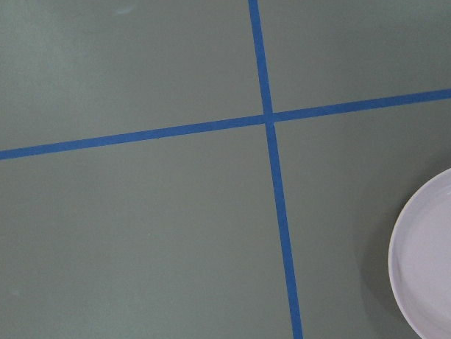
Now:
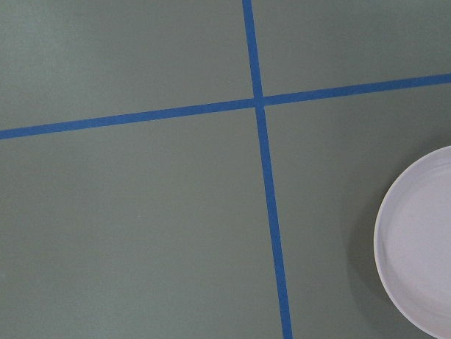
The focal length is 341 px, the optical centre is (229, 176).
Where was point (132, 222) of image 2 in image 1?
[142, 240]
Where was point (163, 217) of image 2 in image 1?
[174, 236]
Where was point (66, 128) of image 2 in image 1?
[76, 147]
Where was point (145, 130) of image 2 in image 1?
[154, 147]
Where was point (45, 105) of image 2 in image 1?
[55, 124]
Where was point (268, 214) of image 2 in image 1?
[280, 232]
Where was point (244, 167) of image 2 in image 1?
[255, 185]
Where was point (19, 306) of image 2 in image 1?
[32, 324]
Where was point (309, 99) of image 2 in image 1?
[320, 114]
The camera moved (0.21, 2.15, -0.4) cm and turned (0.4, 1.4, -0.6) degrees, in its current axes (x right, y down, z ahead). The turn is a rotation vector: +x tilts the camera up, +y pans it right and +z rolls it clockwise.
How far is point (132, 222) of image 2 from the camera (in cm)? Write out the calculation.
In image 1: (142, 240)
Lens distortion: small
Corrected for the turn = (142, 240) rotated by (-0.4, -1.4, 0.6) degrees = (132, 242)
Disparity in y = 242 - 222 = 20 px
Pixels from centre = 242 - 176 = 66 px
Depth = (focal length × move down - pixels from centre × move ahead) / disparity = (341 × 2.15 - 66 × (-0.4)) / 20 = (733.15 - (-26.4)) / 20 = 759.55 / 20 = 38.0 cm
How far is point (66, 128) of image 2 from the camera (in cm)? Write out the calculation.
In image 1: (76, 147)
Lens distortion: small
Corrected for the turn = (76, 147) rotated by (-0.4, -1.4, 0.6) degrees = (66, 147)
Disparity in y = 147 - 128 = 19 px
Pixels from centre = 147 - 176 = -29 px
Depth = (focal length × move down - pixels from centre × move ahead) / disparity = (341 × 2.15 - (-29) × (-0.4)) / 19 = (733.15 - 11.6) / 19 = 721.55 / 19 = 38.0 cm
